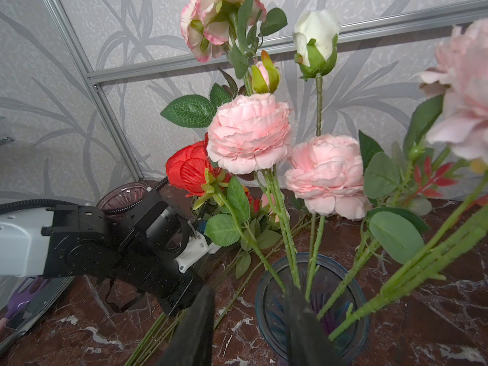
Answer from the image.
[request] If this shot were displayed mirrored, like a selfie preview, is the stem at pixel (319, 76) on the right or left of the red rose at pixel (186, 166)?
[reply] Left.
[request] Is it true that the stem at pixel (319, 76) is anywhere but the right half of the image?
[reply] No.
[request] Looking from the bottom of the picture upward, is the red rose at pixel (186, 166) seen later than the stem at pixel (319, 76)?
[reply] No.
